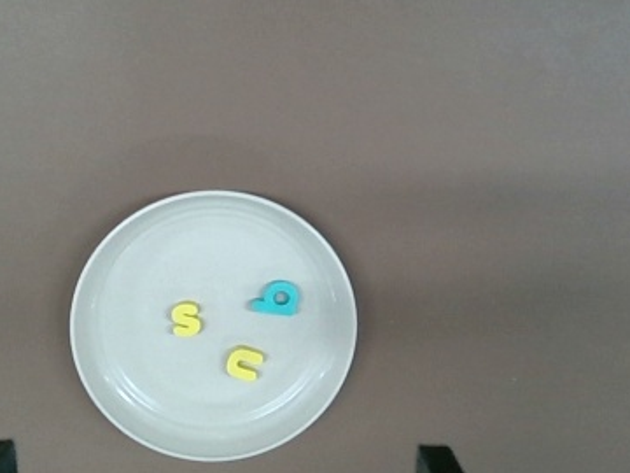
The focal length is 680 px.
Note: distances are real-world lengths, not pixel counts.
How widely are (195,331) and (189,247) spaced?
61 mm

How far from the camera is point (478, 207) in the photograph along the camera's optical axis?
0.497 meters

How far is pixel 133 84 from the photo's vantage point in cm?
44.7

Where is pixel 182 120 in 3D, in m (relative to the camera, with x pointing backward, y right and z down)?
(-0.457, -0.091, -0.080)

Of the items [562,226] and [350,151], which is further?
[562,226]

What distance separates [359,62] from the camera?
463mm

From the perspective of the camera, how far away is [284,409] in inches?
19.74

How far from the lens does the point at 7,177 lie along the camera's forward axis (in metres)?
0.450

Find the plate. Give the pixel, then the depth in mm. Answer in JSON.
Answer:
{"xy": [142, 265], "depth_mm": 469}

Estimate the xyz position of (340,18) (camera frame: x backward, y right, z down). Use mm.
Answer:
(-455, 17, -147)

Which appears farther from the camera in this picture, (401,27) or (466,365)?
(466,365)

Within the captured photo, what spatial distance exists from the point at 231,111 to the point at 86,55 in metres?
0.104

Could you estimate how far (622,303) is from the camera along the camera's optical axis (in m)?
0.528

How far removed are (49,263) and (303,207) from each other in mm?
184

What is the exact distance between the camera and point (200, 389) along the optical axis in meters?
0.497

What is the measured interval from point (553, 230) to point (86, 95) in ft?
1.136

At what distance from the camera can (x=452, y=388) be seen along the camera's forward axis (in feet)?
1.728

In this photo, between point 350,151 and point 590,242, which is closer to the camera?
point 350,151
